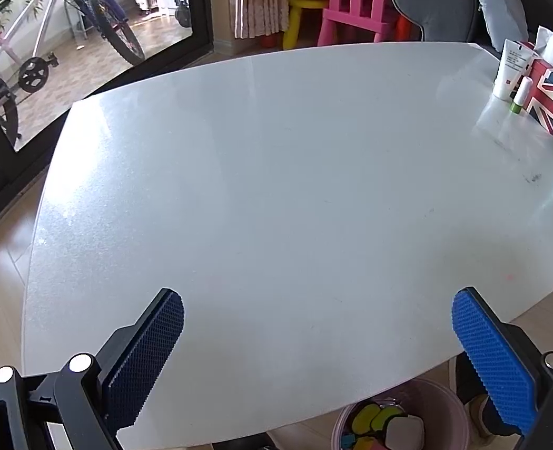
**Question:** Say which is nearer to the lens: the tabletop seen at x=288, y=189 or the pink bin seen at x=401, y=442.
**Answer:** The tabletop

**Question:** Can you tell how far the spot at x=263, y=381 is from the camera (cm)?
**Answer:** 23.0 cm

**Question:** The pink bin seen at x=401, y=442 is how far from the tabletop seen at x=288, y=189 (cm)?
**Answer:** 51.6 cm

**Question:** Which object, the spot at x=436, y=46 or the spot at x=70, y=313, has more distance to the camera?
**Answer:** The spot at x=436, y=46

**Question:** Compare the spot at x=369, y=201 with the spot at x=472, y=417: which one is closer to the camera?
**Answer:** The spot at x=369, y=201

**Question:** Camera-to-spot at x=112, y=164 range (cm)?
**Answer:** 37.8 cm

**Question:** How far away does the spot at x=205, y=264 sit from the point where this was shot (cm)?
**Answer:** 29.2 cm

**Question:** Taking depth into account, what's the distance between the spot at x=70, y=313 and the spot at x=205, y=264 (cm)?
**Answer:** 15.2 cm

